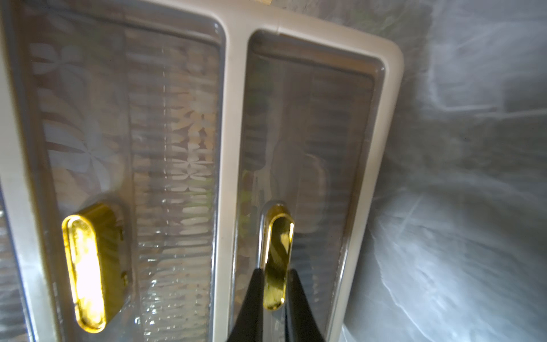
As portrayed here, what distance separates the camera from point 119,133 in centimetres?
7.8

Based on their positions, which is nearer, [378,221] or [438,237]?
[438,237]

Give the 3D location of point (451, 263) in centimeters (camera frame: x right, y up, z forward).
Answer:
(8.6, -4.2, 9.2)

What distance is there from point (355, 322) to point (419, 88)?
0.160m

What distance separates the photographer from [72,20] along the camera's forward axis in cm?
6.6

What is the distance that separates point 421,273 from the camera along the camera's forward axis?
0.105 metres

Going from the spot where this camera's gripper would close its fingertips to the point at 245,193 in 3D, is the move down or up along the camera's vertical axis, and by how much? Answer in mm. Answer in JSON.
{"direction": "up", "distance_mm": 40}

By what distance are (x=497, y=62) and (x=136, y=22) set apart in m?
0.143

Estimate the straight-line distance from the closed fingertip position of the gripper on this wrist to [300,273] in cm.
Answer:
2.2

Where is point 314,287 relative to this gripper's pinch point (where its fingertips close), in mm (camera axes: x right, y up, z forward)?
(25, -16, 22)

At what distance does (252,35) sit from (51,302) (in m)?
0.138

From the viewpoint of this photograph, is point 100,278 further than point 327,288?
No

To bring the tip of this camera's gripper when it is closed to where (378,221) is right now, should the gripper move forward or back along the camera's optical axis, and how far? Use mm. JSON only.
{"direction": "forward", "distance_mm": 38}

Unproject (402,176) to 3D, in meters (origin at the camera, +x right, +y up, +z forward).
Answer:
(0.080, -0.003, 0.117)

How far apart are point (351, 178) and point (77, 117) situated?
125 millimetres

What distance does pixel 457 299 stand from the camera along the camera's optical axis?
89mm

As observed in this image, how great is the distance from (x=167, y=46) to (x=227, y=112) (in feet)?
0.104

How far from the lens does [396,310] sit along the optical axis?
11.7 centimetres

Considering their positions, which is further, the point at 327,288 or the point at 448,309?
the point at 327,288

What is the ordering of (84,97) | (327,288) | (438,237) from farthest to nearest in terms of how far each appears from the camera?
1. (327,288)
2. (438,237)
3. (84,97)

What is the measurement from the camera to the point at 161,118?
0.258 ft

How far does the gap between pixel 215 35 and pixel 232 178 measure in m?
0.052

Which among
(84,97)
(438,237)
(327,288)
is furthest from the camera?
(327,288)

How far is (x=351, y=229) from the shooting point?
112 millimetres

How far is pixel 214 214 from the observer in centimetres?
9.0

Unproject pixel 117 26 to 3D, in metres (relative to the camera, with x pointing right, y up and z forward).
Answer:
(-0.055, 0.048, 0.069)

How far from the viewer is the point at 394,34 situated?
126 mm
